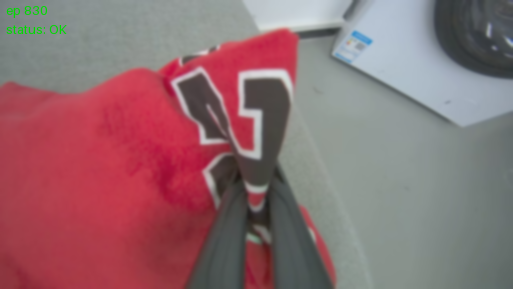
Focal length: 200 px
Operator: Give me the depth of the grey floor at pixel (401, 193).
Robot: About 684 mm.
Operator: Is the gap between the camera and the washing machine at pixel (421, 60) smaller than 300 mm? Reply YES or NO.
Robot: NO.
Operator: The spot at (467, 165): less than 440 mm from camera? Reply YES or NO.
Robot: NO.
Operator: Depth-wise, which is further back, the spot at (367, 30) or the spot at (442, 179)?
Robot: The spot at (442, 179).
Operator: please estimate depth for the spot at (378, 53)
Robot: About 696 mm.
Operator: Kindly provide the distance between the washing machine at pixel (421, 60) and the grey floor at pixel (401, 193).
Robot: About 465 mm.
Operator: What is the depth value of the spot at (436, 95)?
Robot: About 764 mm.
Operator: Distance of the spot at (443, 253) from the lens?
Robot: About 620 mm.
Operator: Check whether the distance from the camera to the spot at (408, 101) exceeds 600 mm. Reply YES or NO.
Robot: YES.
